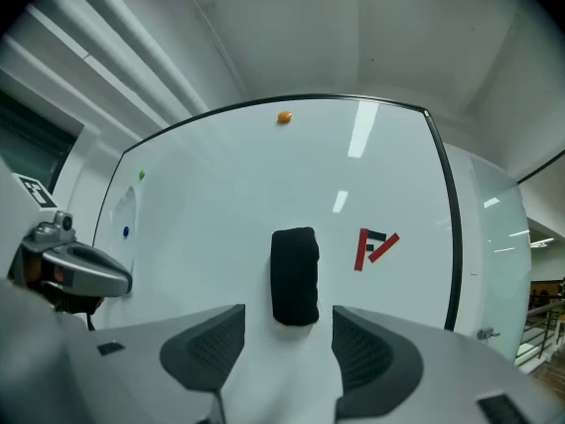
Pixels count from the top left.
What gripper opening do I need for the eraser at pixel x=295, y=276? 5.4cm
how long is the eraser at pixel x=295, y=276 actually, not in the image 11.3cm
